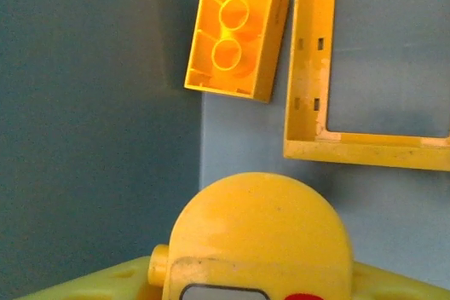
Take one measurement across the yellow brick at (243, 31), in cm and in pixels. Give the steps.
True size ~ 3.6 cm
Edges: (195, 23), (281, 38)
Apparent size = sqrt((281 - 195)**2 + (38 - 23)**2) = 87 px
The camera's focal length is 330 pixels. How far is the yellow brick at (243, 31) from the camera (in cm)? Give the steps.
Depth = focal length * true size / apparent size = 330 * 3.6 / 87 = 13.7 cm
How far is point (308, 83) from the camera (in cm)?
13.8
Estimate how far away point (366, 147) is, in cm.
10.3
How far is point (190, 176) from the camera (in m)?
0.16
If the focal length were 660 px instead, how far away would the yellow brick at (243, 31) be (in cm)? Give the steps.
Depth = focal length * true size / apparent size = 660 * 3.6 / 87 = 27.3 cm
